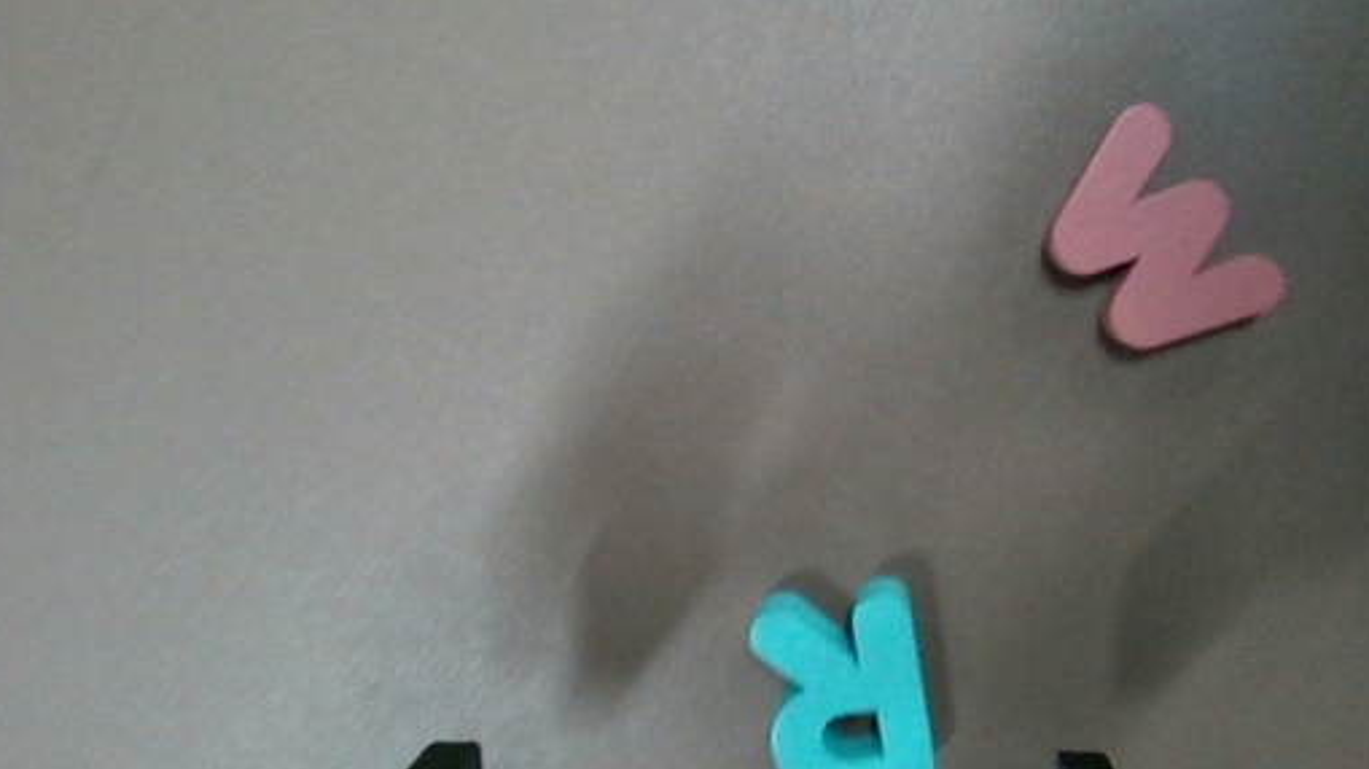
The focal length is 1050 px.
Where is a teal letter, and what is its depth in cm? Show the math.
Pixel: (864, 673)
Edge pixels: (785, 703), (920, 682)
Apparent size = √((920 − 785)² + (703 − 682)²) = 137 px
True size ≈ 2.2 cm
Distance = focal length × true size ÷ apparent size = 1050 × 2.2 ÷ 137 = 16.9 cm
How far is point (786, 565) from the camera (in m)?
0.17
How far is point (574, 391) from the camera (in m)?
0.16
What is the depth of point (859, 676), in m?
0.16
